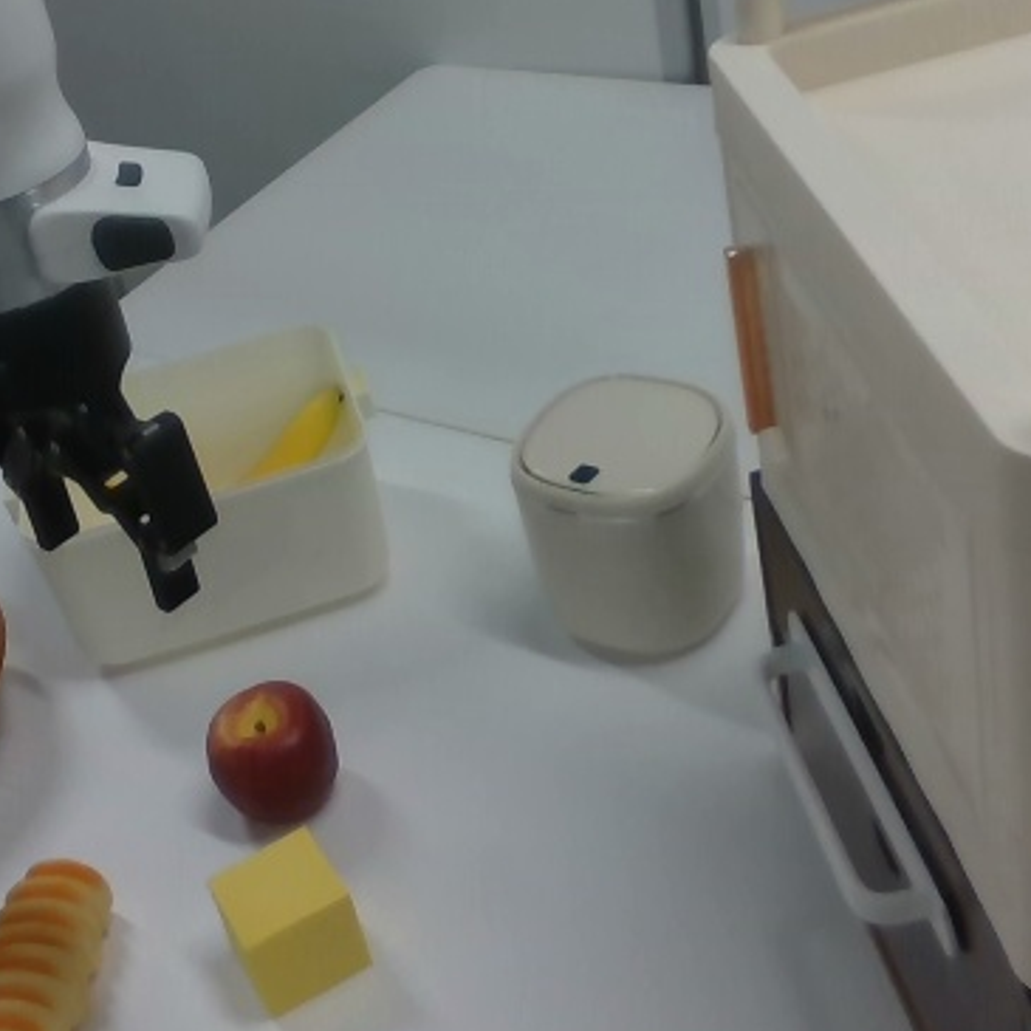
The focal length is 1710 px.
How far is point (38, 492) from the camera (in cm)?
83.3
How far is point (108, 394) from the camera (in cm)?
74.3
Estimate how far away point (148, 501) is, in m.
0.74
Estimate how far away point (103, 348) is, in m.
0.74
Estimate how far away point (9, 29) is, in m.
0.65
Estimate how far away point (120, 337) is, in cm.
74.7
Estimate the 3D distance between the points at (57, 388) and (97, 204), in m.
0.09
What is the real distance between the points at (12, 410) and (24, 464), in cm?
7.3
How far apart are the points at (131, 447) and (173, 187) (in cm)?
11.1
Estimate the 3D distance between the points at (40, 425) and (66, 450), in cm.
2.6
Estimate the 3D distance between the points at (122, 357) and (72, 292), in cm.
4.0
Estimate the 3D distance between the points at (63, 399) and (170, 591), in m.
0.11
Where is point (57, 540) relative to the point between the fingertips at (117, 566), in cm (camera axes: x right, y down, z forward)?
-3.3, -1.0, 2.5
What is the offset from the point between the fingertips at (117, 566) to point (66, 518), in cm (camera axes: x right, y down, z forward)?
-2.9, -2.1, 2.6
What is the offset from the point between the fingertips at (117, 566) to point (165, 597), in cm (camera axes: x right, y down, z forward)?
2.8, 1.0, -4.2
